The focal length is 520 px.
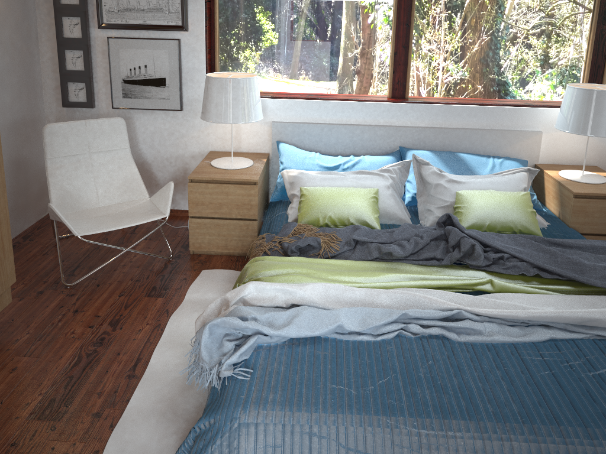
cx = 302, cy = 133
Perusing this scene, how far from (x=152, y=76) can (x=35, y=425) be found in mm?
2253

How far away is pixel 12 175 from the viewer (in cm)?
337

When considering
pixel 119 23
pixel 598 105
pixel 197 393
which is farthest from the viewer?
pixel 119 23

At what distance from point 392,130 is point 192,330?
1881mm

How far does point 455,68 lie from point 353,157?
0.98 meters

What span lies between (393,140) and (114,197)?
1.90 metres

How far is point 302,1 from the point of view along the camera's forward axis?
11.8 feet

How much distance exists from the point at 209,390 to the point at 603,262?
1.80 m

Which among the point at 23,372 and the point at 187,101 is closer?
the point at 23,372

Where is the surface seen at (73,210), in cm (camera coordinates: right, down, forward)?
(-139, 46, 311)

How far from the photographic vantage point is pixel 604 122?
306 cm

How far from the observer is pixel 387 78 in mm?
3696

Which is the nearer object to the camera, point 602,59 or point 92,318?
point 92,318

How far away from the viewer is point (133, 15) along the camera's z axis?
11.5 ft

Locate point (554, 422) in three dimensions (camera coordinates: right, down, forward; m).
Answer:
(0.76, 0.88, 1.57)

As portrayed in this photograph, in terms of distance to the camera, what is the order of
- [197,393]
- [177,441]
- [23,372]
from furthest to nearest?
1. [23,372]
2. [197,393]
3. [177,441]

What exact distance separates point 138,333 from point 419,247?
1391 millimetres

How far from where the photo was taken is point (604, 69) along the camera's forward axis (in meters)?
3.60

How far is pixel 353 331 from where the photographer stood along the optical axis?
192 cm

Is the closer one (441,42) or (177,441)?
(177,441)

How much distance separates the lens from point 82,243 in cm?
335

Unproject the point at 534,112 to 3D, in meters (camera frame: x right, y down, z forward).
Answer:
(1.59, -0.14, 3.56)

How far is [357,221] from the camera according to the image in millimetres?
2867
